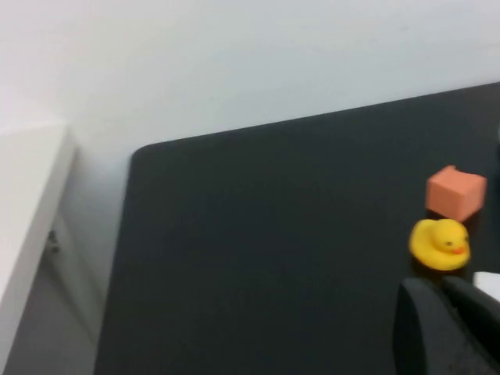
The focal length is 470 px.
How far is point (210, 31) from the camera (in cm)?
67.3
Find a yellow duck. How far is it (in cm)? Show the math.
Position in the image: (441, 244)
Endpoints: (439, 219), (439, 271)
Span in the image = 271 - 219 = 52 px
True span ≈ 4.9 cm
Depth = focal length × true span / span in the image = 470 × 4.9 / 52 = 44.3 cm
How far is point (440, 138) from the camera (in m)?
0.657
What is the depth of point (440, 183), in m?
0.515
